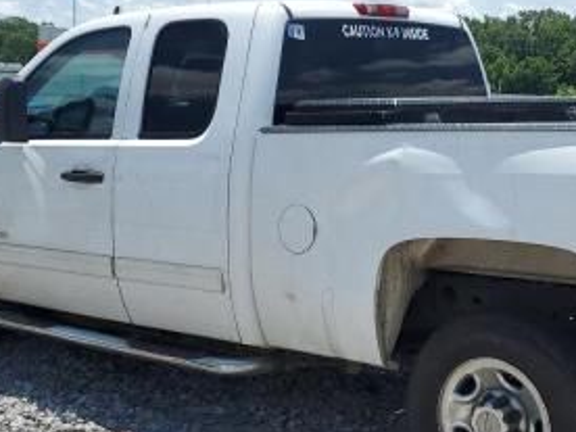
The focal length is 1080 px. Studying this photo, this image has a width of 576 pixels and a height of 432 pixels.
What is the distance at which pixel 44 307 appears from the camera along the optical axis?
20.1 feet

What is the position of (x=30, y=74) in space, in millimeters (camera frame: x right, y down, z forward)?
(-1361, -752, 5928)

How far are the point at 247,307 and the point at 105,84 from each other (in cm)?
152

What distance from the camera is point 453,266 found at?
4.24 meters

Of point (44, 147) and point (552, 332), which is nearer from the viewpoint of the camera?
point (552, 332)

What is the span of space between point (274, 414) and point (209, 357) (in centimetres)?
65

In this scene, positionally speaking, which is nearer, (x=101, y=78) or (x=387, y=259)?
(x=387, y=259)

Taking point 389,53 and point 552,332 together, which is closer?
point 552,332

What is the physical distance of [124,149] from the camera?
530cm

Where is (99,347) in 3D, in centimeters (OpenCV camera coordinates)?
(-94, 66, 552)

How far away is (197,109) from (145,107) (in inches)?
14.4

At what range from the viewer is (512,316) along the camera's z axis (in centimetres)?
403

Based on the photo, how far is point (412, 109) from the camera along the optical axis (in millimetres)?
4712

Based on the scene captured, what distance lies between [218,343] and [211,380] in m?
0.69

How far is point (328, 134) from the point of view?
441 cm

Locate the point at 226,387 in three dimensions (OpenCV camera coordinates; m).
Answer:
(-0.33, 0.94, 5.95)

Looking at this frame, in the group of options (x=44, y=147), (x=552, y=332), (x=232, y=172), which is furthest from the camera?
(x=44, y=147)

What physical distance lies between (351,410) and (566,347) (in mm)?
1850

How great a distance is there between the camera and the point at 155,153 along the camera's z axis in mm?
5131

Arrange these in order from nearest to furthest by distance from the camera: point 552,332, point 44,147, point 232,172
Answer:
point 552,332, point 232,172, point 44,147

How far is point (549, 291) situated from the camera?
408cm

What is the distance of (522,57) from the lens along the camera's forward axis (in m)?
77.9

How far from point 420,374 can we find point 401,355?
1.57 ft
